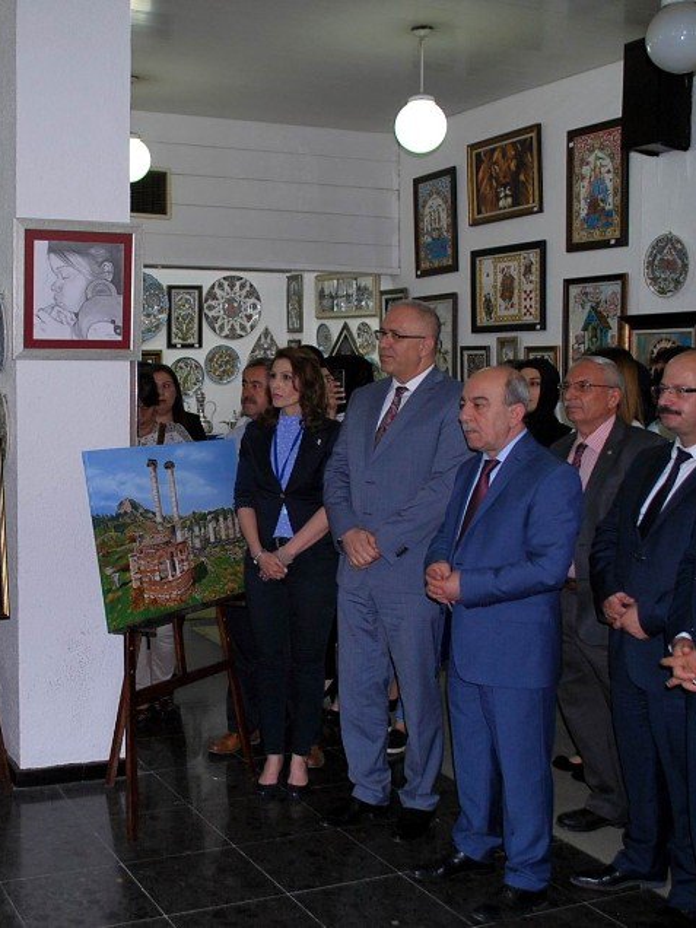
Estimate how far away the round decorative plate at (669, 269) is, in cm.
642.2
